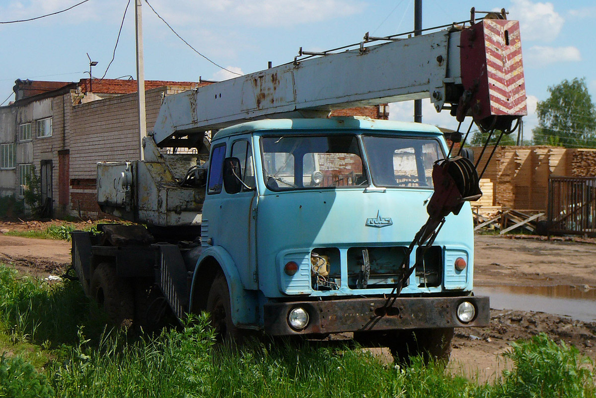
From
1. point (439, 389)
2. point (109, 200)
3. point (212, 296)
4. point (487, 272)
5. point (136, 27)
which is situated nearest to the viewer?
point (439, 389)

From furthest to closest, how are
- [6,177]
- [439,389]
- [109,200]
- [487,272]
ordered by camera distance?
1. [6,177]
2. [487,272]
3. [109,200]
4. [439,389]

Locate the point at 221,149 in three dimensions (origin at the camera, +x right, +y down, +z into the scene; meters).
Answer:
(-0.74, -0.47, 6.54)

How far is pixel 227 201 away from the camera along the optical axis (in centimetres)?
618

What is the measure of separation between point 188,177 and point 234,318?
3301 millimetres

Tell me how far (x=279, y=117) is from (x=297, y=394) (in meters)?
3.28

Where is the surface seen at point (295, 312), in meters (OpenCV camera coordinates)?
(-0.02, 0.86, 5.13)

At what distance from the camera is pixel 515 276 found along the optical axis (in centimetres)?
1398

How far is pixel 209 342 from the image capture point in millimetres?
5285

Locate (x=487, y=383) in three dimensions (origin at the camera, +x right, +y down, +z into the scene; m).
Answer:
(1.54, 1.49, 5.47)

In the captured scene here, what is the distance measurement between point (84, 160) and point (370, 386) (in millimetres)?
24653

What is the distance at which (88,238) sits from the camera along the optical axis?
31.2 feet

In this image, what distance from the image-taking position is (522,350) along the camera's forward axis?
16.5ft

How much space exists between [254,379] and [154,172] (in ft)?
14.6

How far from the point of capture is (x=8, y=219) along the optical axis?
31406 mm

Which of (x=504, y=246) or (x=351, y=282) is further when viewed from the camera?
(x=504, y=246)

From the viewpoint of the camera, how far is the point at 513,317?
30.3 ft

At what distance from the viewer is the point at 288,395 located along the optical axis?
4.84 meters

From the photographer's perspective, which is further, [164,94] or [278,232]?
[164,94]

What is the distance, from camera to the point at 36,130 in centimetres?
3322

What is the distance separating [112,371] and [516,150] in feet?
80.6

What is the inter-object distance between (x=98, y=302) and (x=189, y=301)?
2.76 metres
